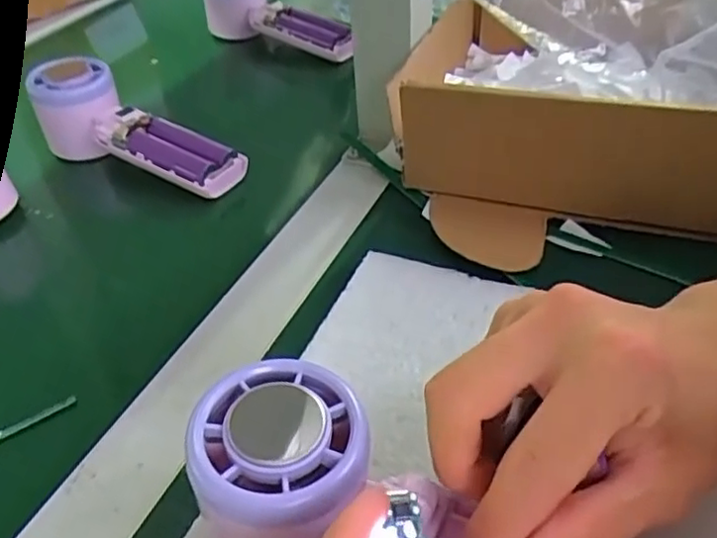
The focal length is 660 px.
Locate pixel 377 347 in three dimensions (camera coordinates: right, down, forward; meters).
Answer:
(0.009, 0.035, 0.296)

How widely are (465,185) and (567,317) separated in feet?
0.67

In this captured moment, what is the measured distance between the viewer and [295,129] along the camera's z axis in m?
0.71

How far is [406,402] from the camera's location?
27.5 cm

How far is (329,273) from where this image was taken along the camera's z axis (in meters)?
0.35

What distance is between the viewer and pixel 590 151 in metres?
0.34

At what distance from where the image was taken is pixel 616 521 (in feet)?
0.59

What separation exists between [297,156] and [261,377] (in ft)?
1.85

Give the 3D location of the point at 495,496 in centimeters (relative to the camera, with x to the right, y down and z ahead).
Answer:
(3.7, 6.2, 18.0)

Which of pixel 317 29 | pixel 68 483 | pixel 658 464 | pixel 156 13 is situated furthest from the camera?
pixel 156 13

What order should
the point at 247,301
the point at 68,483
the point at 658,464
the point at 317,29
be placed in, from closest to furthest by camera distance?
the point at 658,464
the point at 68,483
the point at 247,301
the point at 317,29

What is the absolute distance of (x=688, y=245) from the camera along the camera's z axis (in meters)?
0.35

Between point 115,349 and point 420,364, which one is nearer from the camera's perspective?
point 420,364

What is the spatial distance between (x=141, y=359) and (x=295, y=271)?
54.7cm

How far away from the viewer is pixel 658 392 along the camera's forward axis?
17.6 centimetres

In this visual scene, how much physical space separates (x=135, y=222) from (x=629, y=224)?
1.853ft

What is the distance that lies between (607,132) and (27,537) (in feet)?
1.03

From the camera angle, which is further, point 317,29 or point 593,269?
point 317,29

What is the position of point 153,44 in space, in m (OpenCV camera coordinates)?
(-0.251, -0.275, 0.805)

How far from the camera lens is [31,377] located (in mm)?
795

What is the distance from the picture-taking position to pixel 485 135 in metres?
0.36

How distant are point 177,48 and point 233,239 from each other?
0.835ft
